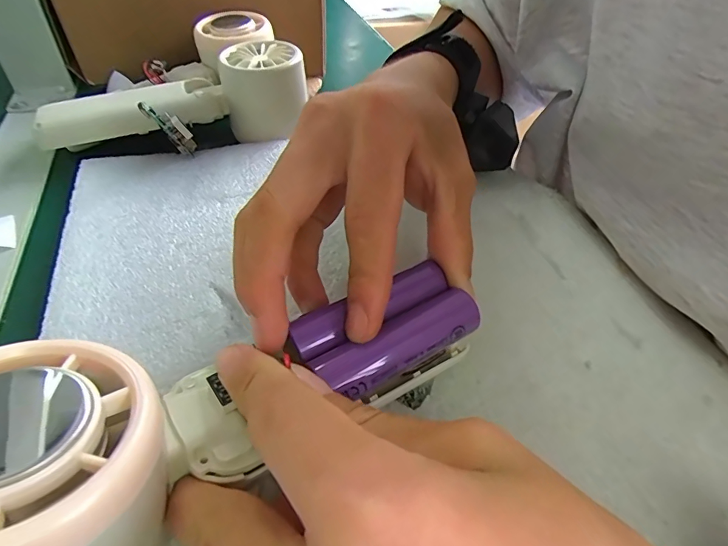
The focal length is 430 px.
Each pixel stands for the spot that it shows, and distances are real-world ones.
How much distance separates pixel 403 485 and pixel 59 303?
17.7 centimetres

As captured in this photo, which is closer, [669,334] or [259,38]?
[669,334]

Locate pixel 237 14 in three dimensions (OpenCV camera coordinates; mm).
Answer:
(-97, -197, 324)

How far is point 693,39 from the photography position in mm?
149

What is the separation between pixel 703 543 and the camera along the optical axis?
0.455 ft

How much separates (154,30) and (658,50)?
34.6 cm

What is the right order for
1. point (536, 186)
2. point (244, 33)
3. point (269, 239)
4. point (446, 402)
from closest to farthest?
point (269, 239)
point (446, 402)
point (536, 186)
point (244, 33)

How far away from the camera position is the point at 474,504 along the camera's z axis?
7.1 cm

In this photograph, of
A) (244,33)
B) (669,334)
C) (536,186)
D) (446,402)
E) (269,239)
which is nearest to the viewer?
(269,239)

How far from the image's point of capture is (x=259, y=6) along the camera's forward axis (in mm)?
319

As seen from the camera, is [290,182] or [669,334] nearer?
[290,182]

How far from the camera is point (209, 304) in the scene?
190 mm

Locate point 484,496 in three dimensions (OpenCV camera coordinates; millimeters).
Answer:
(21, 38, 73)

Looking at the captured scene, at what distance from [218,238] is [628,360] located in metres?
0.201

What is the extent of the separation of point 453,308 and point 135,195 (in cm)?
18.8

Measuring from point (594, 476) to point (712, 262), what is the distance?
0.343 feet

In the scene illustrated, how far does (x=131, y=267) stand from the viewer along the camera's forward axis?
0.653 ft

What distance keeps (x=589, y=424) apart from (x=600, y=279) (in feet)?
0.270

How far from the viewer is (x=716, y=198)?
17.6cm

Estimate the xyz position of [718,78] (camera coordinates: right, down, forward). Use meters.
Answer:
(0.122, -0.067, 0.146)

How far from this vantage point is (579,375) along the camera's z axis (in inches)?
6.99

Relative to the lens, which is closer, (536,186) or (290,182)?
(290,182)

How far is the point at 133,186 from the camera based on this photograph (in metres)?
0.242
